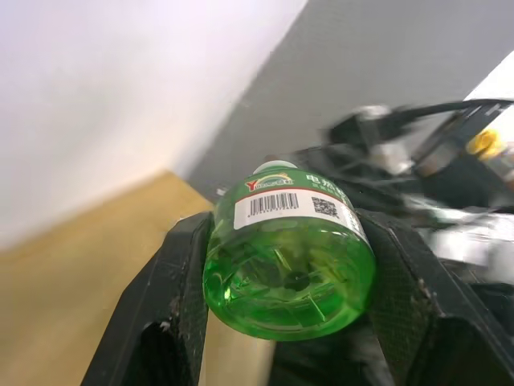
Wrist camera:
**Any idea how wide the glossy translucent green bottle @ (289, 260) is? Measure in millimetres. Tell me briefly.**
To fit around the glossy translucent green bottle @ (289, 260), the fingers should spread 42 mm.

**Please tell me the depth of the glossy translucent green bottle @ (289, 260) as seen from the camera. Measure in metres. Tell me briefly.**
The distance between the lens and the glossy translucent green bottle @ (289, 260) is 0.077 m.

